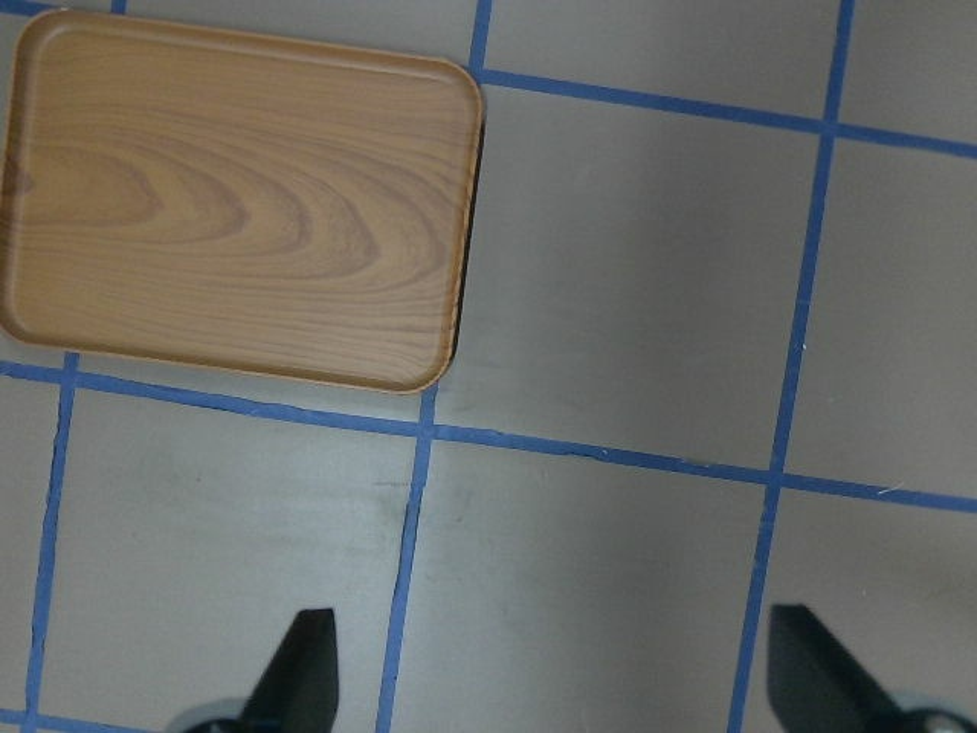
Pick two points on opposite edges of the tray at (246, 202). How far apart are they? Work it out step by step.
Actual size ≈ 22.2 cm
Opposite edges: (213, 365), (256, 35)
Size in pixels = √((256 − 213)² + (365 − 35)²) = 333 px
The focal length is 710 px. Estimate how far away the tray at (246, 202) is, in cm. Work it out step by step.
Depth = focal length × actual size / size in pixels = 710 × 22.2 / 333 = 47.3 cm
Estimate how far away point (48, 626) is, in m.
0.484
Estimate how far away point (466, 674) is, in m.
0.489
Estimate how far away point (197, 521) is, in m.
0.482
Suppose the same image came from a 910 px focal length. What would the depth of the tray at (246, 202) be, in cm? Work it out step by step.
Depth = focal length × actual size / size in pixels = 910 × 22.2 / 333 = 60.7 cm
